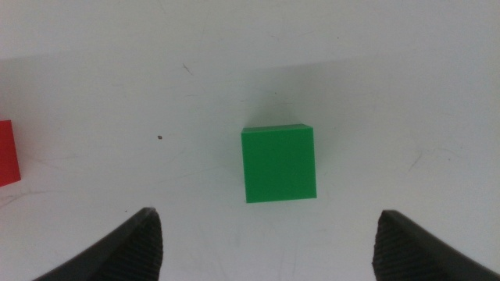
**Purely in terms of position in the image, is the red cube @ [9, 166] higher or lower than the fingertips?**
Higher

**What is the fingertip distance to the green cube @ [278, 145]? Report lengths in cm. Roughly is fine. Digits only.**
13

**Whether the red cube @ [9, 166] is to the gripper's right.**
Nope

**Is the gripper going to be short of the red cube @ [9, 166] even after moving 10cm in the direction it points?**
Yep

